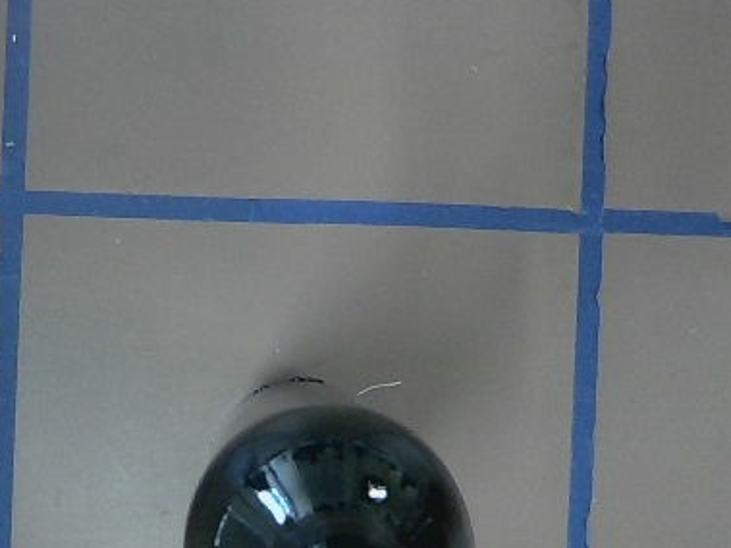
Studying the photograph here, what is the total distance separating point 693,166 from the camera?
1.287 ft

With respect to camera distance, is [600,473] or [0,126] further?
[600,473]

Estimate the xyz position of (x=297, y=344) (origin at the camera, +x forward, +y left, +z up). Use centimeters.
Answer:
(37.0, 2.8, -2.9)

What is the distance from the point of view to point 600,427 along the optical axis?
0.384 metres

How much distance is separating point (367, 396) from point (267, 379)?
0.043 meters

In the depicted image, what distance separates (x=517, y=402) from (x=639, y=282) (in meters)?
0.072

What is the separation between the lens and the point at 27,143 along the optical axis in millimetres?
360

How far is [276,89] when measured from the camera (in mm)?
372

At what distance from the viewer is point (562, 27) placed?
1.271ft

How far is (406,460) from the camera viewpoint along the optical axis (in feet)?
0.706

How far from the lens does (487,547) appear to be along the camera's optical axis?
0.377 m

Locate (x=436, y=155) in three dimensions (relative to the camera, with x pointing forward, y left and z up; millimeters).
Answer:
(379, -30, 50)

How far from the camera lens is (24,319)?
0.357 m

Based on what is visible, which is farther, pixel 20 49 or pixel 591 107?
pixel 591 107

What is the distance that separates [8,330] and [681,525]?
295 mm

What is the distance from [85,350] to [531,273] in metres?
0.189

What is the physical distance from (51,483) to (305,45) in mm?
210

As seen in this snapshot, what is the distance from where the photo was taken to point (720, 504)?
1.278ft

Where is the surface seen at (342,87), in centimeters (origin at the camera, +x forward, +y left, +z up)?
(37.6, 1.0, 7.8)

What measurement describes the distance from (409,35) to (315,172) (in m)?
0.070

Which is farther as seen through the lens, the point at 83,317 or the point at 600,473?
the point at 600,473
